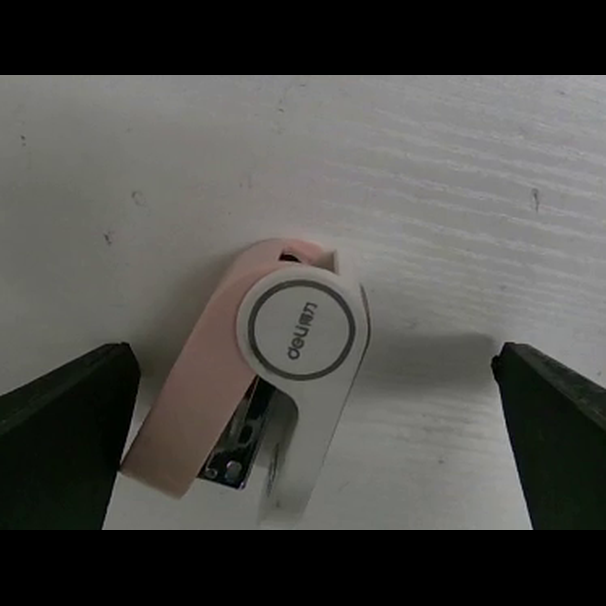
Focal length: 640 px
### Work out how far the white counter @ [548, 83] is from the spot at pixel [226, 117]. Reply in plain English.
7.1 centimetres or so.

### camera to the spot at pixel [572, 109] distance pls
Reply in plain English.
Estimated at 13.6 centimetres.

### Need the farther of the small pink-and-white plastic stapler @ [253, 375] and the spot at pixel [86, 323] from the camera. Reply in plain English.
That's the spot at pixel [86, 323].

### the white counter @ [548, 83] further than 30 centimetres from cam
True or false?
False

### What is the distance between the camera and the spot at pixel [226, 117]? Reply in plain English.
Its depth is about 13.8 centimetres.

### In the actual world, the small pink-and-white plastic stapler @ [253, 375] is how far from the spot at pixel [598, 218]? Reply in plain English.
8.7 centimetres or so.

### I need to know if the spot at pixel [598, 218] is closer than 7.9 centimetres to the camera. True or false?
False

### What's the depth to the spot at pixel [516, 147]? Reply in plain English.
Approximately 13.9 centimetres.

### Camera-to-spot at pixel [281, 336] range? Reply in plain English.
Roughly 12.7 centimetres.

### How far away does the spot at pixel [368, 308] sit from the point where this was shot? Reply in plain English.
Maybe 15.1 centimetres.

